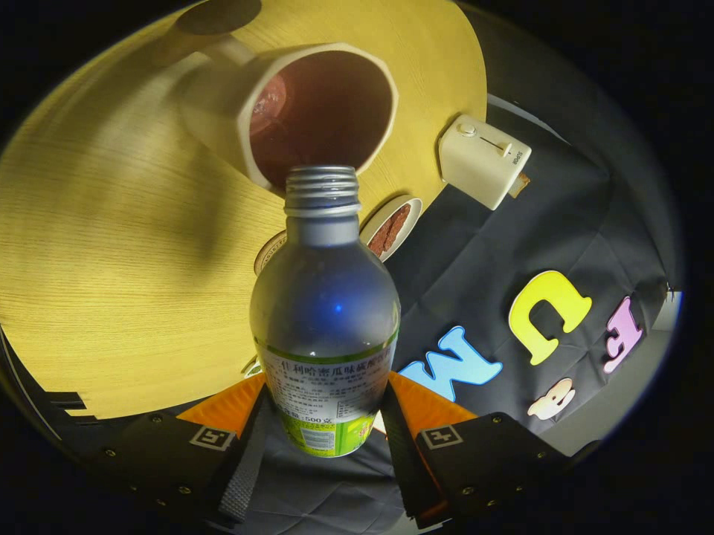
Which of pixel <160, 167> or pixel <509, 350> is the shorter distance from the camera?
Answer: Pixel <160, 167>.
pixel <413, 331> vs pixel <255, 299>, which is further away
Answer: Pixel <413, 331>.
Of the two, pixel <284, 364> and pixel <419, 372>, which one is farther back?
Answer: Pixel <419, 372>.
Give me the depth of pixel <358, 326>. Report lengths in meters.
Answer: 0.082m.
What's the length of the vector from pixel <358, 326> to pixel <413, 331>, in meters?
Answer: 0.744m.
